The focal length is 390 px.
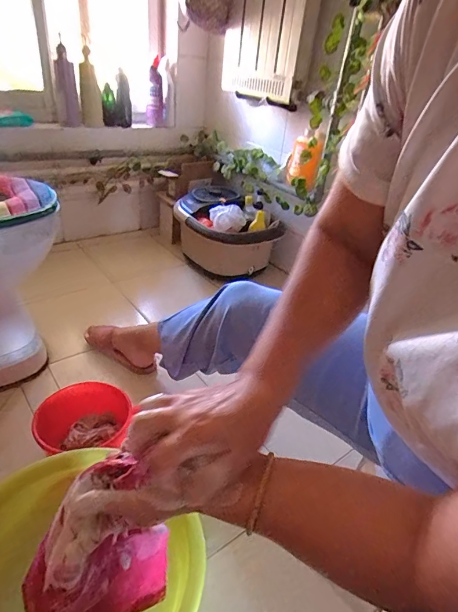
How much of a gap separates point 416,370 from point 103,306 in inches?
47.48

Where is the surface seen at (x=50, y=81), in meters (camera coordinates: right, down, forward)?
(-0.565, -0.708, 1.234)

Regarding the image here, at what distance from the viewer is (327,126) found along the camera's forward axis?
1085mm

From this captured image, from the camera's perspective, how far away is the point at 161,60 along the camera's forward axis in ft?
4.509

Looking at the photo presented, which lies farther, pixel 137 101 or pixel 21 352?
pixel 137 101

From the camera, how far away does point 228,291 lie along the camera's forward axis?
69.8 cm

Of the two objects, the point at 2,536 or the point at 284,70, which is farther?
the point at 284,70

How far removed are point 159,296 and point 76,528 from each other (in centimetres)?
112.4

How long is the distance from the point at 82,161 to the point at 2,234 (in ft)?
2.673

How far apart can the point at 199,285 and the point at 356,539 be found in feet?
4.121

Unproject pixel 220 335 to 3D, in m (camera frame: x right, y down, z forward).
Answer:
(-0.016, 0.053, 0.702)

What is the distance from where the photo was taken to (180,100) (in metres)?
1.469

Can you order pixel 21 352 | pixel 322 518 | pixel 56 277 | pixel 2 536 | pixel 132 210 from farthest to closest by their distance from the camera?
pixel 132 210
pixel 56 277
pixel 21 352
pixel 2 536
pixel 322 518

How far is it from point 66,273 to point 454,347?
1.304m

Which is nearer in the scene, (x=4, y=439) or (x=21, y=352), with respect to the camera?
(x=4, y=439)

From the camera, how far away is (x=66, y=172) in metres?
1.377

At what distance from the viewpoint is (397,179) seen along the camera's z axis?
0.286 metres

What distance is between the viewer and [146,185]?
1.557 metres

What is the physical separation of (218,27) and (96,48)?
420 millimetres

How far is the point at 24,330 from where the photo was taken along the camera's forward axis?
899mm

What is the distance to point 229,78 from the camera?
49.76 inches

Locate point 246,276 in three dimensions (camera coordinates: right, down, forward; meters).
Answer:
(0.060, -0.105, 1.373)

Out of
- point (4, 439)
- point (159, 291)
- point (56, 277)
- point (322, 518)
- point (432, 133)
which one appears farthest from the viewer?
point (159, 291)
